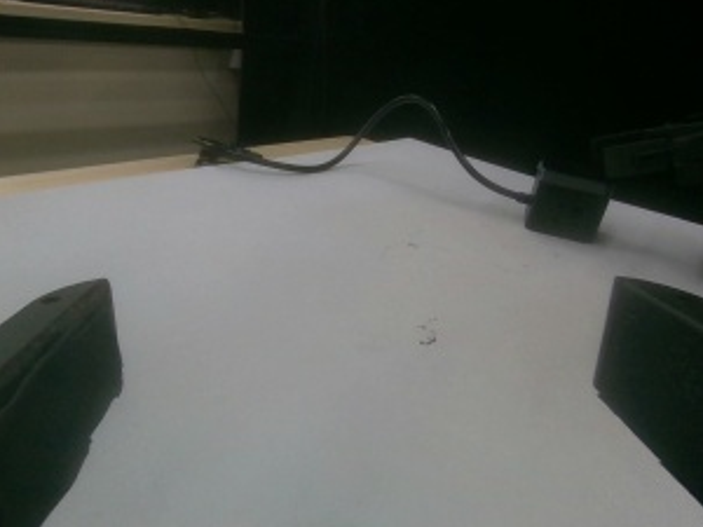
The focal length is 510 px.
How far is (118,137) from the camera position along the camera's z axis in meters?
1.523

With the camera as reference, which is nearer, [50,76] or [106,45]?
[50,76]

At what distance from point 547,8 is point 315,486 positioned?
2.742ft

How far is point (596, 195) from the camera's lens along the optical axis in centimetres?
45.1

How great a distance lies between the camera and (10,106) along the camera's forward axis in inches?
49.38

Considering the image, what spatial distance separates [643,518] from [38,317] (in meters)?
0.222

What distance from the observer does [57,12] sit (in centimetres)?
119.8

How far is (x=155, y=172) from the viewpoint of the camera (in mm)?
487

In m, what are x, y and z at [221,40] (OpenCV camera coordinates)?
(-0.415, -0.707, 1.583)

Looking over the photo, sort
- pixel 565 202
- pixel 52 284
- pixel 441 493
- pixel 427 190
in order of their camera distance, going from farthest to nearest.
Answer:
pixel 427 190 → pixel 565 202 → pixel 52 284 → pixel 441 493

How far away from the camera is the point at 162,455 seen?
0.603 ft

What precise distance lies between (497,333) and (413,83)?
84.0 centimetres

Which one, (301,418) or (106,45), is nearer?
(301,418)

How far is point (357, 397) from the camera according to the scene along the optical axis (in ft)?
0.770

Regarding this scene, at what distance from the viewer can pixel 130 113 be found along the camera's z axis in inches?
60.11

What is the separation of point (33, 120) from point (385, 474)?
4.905 ft

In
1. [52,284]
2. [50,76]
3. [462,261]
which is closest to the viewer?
[52,284]

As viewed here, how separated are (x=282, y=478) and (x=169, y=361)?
3.23 inches

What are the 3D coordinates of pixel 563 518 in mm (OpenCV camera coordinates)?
(78, 95, 195)

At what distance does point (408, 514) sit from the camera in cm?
18.3

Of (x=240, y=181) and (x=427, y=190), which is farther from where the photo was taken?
(x=427, y=190)

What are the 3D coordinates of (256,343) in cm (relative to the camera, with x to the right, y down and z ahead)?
(-4.9, 4.1, 25.7)

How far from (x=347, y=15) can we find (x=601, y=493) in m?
1.197
